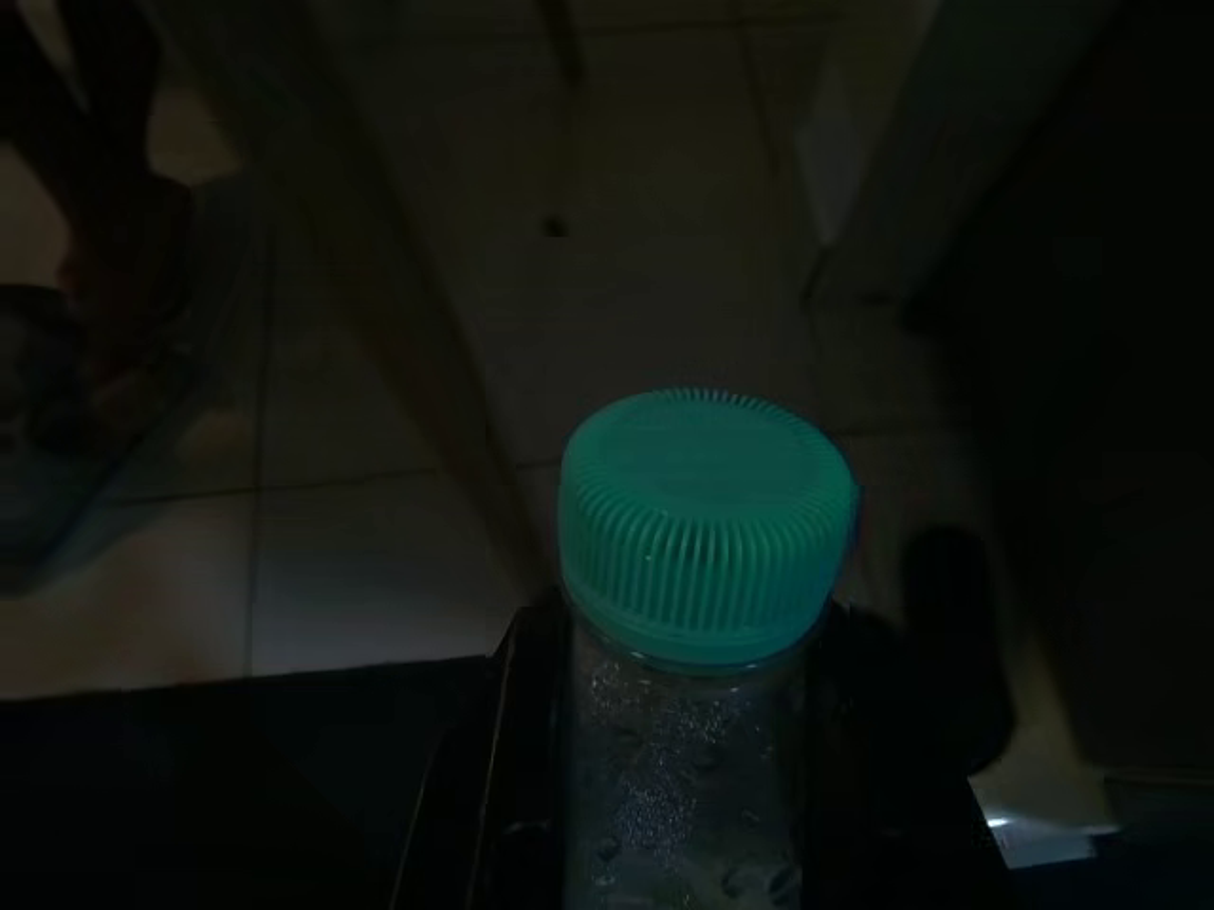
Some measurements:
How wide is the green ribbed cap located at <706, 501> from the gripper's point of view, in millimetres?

27 mm

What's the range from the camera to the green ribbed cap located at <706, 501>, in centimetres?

6.8 cm

